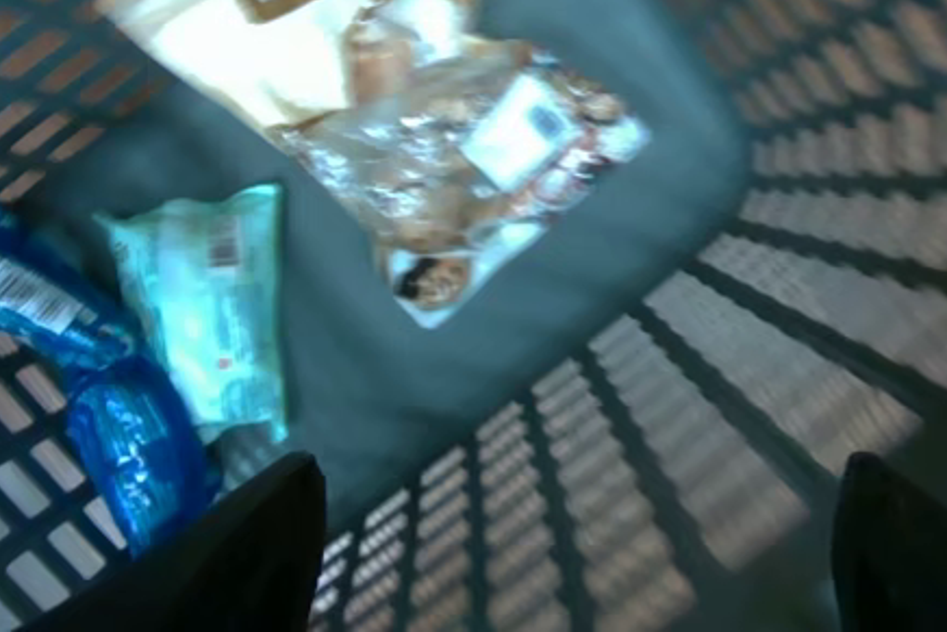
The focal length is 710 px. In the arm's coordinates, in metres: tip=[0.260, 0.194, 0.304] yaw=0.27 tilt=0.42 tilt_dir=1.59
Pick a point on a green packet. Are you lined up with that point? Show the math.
Green packet: pixel (198, 248)
Going straight down, the gripper lands at: (510, 276)
Offset right in the image: about -0.149 m
Offset up in the image: about 0.017 m
Image right, in the arm's axes = (cos(yaw), sin(yaw)) = (cos(0.27), sin(0.27)) = (0.964, 0.267)
Image up, in the arm's axes = (-sin(yaw), cos(yaw)) = (-0.267, 0.964)
Move = offset right * image right + offset up * image up = -0.149 * (0.964, 0.267) + 0.017 * (-0.267, 0.964) = (-0.148, -0.023) m
Goal = tip + move = (0.260, 0.194) + (-0.148, -0.023) = (0.112, 0.171) m
Length of the move = sqrt((-0.148)^2 + (-0.023)^2) = 0.150 m
Lined up (within 0.02 m)? 0.150 >= 0.02, so no
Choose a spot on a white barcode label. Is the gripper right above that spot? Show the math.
White barcode label: pixel (14, 285)
Going straight down, the gripper lands at: (510, 276)
Offset right in the image: about -0.212 m
Offset up in the image: about 0.004 m
Image right, in the arm's axes = (cos(yaw), sin(yaw)) = (cos(0.27), sin(0.27)) = (0.964, 0.267)
Image up, in the arm's axes = (-sin(yaw), cos(yaw)) = (-0.267, 0.964)
Move = offset right * image right + offset up * image up = -0.212 * (0.964, 0.267) + 0.004 * (-0.267, 0.964) = (-0.205, -0.053) m
Goal = tip + move = (0.260, 0.194) + (-0.205, -0.053) = (0.055, 0.141) m
Length of the move = sqrt((-0.205)^2 + (-0.053)^2) = 0.212 m
Lined up (within 0.02 m)? 0.212 >= 0.02, so no
